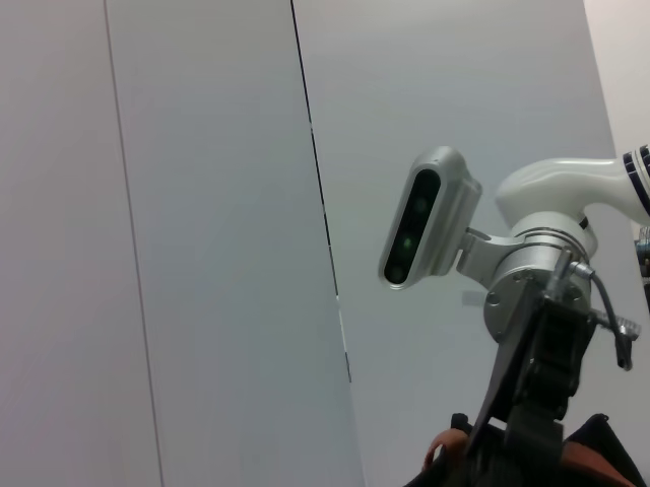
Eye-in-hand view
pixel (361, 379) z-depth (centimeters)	90.9
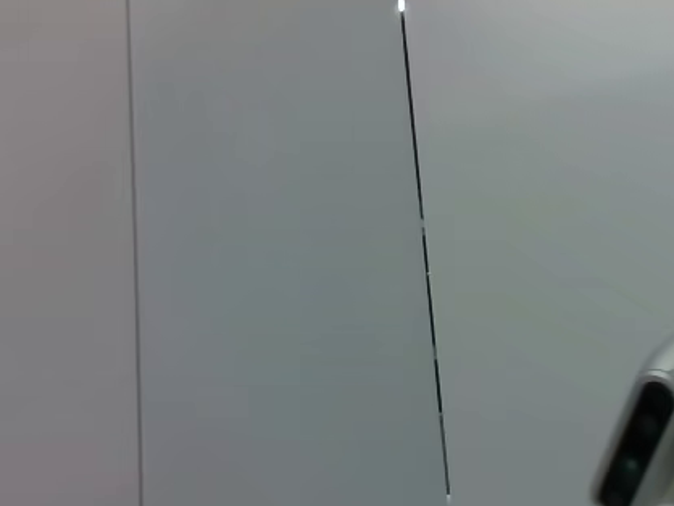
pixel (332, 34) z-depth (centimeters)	89.3
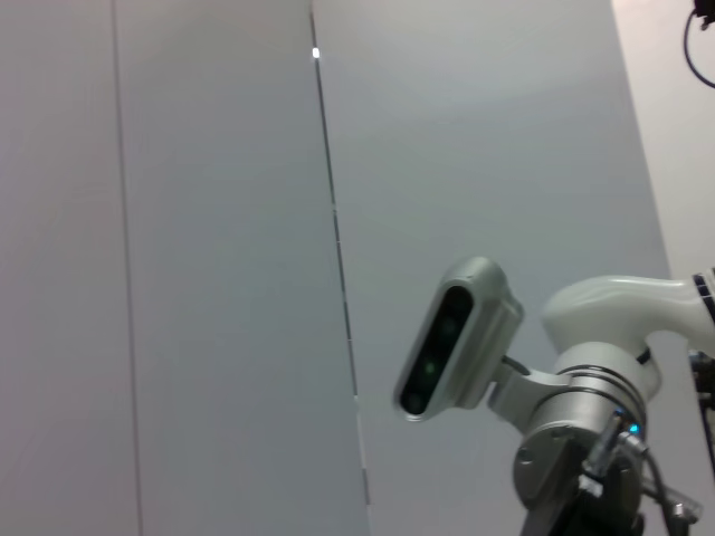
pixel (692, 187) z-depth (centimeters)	203.3
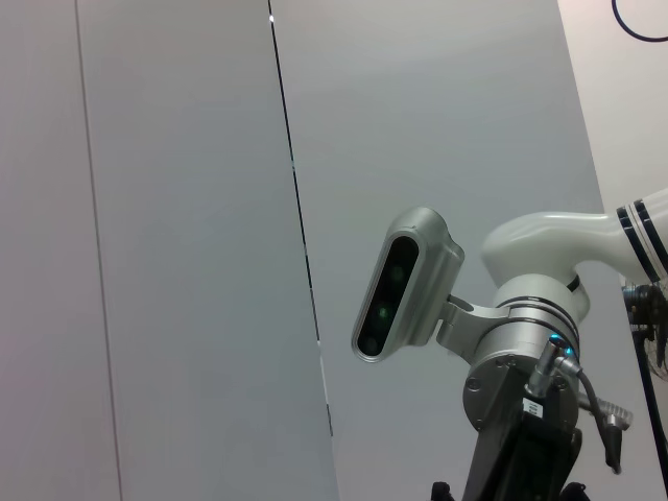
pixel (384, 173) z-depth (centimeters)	89.9
